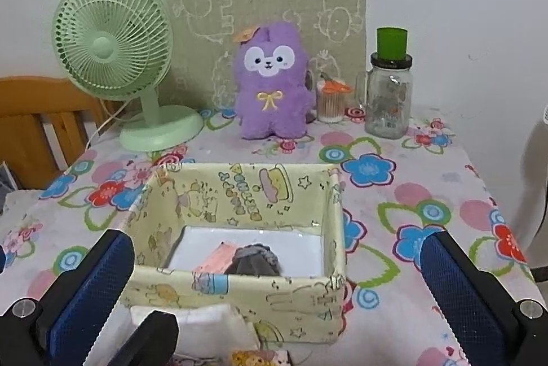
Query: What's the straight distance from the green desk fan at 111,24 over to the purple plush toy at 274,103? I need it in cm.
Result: 30.2cm
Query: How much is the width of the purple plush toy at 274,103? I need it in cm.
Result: 12.4cm
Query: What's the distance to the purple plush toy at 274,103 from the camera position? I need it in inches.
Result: 23.6in
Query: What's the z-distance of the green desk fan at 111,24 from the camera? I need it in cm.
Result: 46.7cm
